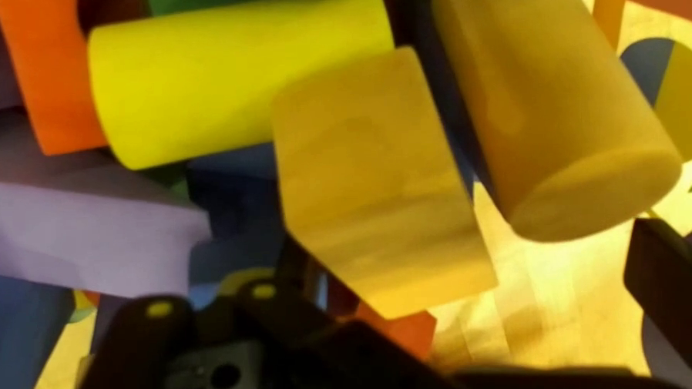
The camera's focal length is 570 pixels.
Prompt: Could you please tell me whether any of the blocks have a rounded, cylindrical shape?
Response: Yes, some are cylindrical.

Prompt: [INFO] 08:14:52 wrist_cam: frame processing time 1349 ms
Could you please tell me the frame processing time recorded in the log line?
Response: The frame processing time recorded is 1349 ms.

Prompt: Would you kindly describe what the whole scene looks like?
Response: A close-up view shows a jumble of colourful blocks in yellow, orange, lavender, dark blue and other shades. They rest above a light surface with a wood-like look, and dark gripper parts appear along the bottom and right edges.

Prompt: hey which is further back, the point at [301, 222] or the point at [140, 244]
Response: point at [140, 244]

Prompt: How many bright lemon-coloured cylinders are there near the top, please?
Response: Just one.

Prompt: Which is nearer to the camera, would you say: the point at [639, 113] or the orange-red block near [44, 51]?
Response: point at [639, 113]

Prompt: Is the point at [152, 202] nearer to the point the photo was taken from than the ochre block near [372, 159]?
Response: nope

